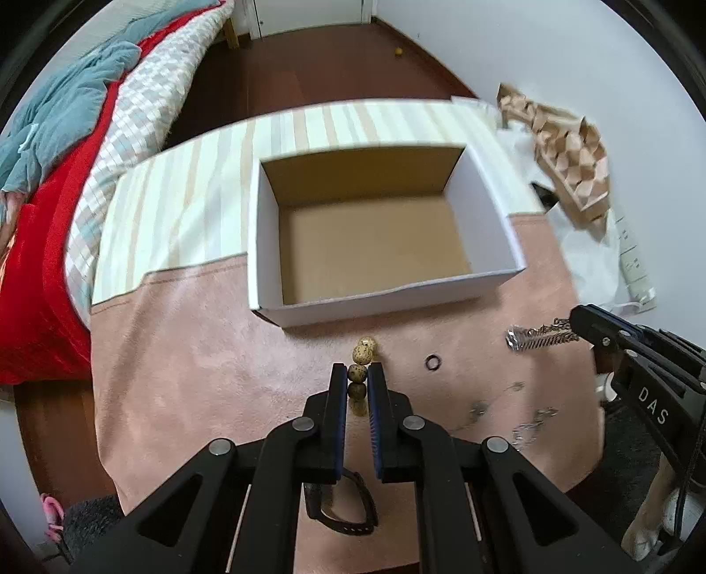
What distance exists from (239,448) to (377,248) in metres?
0.200

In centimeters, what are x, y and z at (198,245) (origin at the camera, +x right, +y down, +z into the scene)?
(-15.6, -5.4, 23.4)

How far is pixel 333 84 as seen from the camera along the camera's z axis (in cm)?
97.0

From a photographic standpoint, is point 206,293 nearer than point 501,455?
No

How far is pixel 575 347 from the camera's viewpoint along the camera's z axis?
22.0 centimetres

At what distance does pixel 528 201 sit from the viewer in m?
0.266

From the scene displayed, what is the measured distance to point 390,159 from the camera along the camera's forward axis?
205 millimetres

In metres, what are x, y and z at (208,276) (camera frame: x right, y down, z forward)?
(-0.139, -0.023, 0.230)

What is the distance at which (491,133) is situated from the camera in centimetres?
29.8

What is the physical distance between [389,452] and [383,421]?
12mm

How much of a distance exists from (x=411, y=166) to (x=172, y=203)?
10.61 inches

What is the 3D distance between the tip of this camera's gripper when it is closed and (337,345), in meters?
0.088

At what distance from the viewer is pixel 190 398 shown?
0.654 feet

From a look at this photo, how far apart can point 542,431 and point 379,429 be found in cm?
23.3

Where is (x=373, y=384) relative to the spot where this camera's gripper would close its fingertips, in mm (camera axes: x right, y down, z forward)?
(7, -1, -28)

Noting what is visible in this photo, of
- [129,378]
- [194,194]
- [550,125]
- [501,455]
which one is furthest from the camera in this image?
[550,125]

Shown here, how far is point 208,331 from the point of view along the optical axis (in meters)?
0.216

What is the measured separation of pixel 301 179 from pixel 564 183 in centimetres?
73.2

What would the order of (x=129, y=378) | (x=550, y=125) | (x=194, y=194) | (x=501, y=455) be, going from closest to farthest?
1. (x=501, y=455)
2. (x=129, y=378)
3. (x=194, y=194)
4. (x=550, y=125)

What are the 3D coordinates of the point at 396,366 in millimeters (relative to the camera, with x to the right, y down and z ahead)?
(33, 54, 214)

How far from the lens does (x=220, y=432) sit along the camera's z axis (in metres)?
0.193

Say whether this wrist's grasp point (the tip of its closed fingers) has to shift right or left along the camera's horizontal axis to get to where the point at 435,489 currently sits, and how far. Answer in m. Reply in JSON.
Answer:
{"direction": "right", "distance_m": 0.020}

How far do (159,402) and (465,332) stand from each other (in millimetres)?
294

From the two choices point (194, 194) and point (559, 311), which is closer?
point (559, 311)

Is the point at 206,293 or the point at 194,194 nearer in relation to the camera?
the point at 206,293

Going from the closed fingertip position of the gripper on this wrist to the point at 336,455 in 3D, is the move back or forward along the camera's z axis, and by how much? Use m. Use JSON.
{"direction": "back", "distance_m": 0.060}

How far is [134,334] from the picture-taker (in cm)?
20.3
